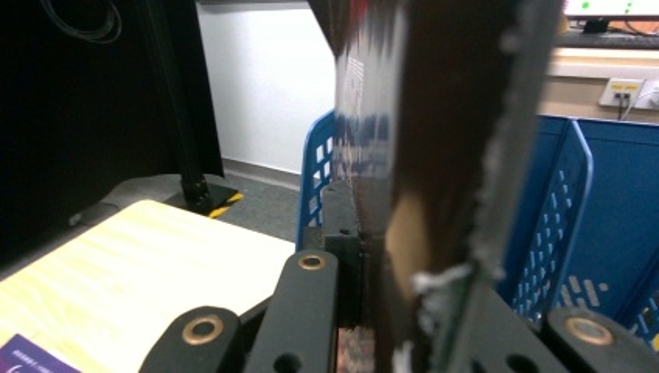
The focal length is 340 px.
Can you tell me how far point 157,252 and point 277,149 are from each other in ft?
4.21

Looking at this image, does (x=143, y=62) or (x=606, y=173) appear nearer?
(x=606, y=173)

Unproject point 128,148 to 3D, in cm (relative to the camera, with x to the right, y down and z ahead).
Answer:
(-95.5, -18.1, 160.2)

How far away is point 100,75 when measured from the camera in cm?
139.4

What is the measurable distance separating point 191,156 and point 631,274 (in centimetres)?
163.3

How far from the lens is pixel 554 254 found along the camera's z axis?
0.679ft

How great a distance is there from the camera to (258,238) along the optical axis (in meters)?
0.56

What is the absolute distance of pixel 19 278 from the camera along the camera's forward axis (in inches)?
19.51

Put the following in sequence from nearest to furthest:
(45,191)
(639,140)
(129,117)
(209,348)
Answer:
(209,348)
(639,140)
(45,191)
(129,117)

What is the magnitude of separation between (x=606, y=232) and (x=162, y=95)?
1.60 metres

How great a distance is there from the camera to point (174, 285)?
1.561ft

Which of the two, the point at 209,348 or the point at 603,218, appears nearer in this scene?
the point at 209,348

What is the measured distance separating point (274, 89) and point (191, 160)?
525 millimetres

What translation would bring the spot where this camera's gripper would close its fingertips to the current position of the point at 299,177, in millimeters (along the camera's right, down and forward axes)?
(-162, -50, 1671)

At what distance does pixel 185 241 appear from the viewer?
557 mm

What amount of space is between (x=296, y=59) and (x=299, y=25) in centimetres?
14.1

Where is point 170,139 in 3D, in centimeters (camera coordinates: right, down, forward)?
(-77.6, -23.2, 165.2)

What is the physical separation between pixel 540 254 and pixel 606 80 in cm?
123.3

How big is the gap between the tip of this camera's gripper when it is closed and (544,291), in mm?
172

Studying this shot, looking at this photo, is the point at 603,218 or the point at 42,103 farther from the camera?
the point at 42,103

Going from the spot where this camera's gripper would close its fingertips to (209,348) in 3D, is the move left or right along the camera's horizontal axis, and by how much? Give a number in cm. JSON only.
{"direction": "left", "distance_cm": 2.7}

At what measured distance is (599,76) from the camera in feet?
3.64

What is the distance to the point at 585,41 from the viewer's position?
4.023 feet

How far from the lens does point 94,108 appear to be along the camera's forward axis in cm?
141.8

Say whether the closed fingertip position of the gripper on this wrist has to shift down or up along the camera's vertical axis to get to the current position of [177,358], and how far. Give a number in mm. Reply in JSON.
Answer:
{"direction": "down", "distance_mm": 19}

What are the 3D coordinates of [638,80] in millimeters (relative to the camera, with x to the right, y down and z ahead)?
(974, -334, 1055)

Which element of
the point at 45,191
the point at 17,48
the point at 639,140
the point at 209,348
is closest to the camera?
the point at 209,348
